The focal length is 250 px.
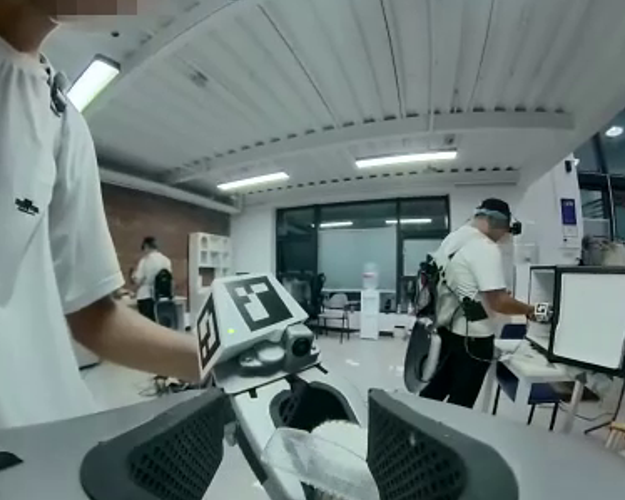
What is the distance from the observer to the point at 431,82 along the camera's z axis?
6.713ft

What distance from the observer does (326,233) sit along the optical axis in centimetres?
510.3

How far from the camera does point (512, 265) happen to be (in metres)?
3.434

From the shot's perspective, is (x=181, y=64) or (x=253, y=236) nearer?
(x=181, y=64)

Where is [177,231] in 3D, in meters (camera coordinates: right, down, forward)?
(-2.560, -0.385, 4.478)

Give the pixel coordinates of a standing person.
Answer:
[482,288]

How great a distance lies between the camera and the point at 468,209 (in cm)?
404.8

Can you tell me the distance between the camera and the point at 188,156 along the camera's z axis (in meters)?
3.515

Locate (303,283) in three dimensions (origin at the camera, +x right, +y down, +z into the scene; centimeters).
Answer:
(-17.8, 66.9, 505.2)

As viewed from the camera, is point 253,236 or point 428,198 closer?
point 428,198

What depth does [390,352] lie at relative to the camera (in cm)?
363.3

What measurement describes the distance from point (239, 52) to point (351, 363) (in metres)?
3.609

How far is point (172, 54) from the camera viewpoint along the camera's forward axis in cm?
160.3

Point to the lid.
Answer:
(306, 464)

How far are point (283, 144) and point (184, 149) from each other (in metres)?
1.436

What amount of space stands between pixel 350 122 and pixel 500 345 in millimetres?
2675

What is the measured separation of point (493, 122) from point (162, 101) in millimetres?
3413

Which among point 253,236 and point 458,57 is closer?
point 458,57

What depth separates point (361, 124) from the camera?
9.388ft
